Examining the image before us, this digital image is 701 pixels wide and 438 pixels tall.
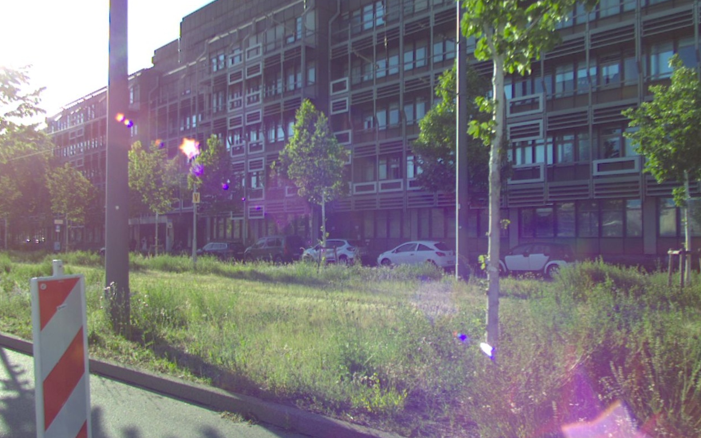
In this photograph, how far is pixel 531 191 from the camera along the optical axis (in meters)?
35.3

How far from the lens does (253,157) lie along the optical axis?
49.0m

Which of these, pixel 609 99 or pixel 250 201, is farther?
pixel 250 201

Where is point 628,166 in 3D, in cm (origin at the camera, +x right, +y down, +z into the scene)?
(1497, -279, 3295)

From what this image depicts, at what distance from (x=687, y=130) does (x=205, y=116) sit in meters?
48.0

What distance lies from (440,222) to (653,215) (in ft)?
43.3

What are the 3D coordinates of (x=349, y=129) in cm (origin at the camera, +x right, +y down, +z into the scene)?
(-21, -702, 4648)

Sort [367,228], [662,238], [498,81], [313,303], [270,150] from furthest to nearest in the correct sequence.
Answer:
[270,150] > [367,228] > [662,238] > [313,303] > [498,81]

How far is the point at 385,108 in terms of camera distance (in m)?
44.1

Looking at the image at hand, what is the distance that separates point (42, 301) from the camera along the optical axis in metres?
9.81

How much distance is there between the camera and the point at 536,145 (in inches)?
1444

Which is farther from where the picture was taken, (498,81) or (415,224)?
(415,224)

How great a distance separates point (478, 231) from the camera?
3890 centimetres

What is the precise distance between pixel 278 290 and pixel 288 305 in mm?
3414

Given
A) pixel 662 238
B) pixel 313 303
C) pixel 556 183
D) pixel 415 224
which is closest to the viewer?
pixel 313 303

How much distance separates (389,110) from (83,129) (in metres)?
48.3

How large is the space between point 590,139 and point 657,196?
442 cm

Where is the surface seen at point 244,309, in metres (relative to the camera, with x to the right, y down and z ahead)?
(-1.98, 1.64, 10.44)

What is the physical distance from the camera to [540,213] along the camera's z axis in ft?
119

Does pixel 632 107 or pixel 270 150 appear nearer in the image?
pixel 632 107

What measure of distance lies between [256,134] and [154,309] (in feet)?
142

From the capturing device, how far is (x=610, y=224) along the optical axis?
33852 millimetres

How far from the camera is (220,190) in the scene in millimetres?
42161
